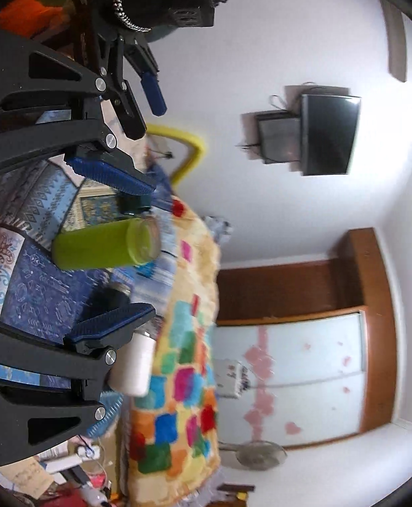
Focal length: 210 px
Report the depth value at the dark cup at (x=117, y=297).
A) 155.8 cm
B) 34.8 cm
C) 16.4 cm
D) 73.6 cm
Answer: B)
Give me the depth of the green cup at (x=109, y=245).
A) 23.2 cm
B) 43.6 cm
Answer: A)
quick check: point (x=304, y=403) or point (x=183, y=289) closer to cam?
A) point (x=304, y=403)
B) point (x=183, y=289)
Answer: B)
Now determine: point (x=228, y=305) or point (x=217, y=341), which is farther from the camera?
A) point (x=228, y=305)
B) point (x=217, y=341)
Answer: A)
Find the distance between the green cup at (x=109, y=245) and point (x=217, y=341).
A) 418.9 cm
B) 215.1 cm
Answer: B)
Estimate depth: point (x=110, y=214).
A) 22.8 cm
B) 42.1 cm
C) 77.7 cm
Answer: B)
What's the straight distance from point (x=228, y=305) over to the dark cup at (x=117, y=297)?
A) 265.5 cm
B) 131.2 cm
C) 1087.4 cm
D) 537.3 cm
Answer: A)
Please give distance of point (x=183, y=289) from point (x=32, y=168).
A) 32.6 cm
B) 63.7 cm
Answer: B)
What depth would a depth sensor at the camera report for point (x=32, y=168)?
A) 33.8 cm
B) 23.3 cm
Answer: B)
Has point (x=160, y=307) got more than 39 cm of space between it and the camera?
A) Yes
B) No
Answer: A)
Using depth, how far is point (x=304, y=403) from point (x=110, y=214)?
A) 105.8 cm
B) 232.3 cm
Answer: B)
